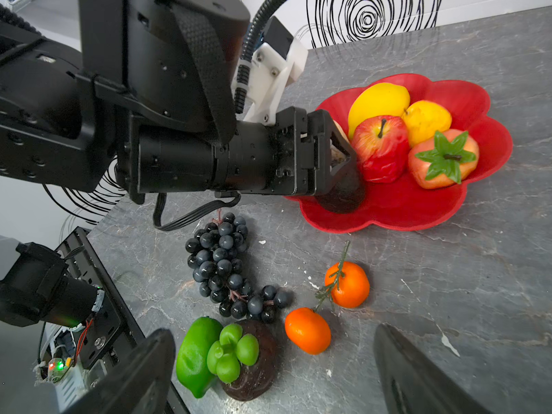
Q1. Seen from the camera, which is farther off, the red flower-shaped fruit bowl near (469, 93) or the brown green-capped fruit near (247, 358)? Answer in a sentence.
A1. Seen from the camera, of the red flower-shaped fruit bowl near (469, 93) and the brown green-capped fruit near (247, 358) the further one is the red flower-shaped fruit bowl.

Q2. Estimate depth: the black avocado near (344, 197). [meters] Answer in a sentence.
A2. The camera sees the black avocado near (344, 197) at a depth of 0.270 m.

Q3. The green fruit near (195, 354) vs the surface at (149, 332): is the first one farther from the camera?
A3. no

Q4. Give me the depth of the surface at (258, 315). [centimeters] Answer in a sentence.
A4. In this image, the depth of the surface at (258, 315) is roughly 25.4 cm.

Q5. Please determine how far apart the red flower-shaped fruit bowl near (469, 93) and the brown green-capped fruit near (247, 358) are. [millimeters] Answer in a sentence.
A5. The real-world distance between the red flower-shaped fruit bowl near (469, 93) and the brown green-capped fruit near (247, 358) is approximately 354 mm.

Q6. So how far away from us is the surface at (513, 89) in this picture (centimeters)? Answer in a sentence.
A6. The z-distance from the camera to the surface at (513, 89) is 30.5 cm.

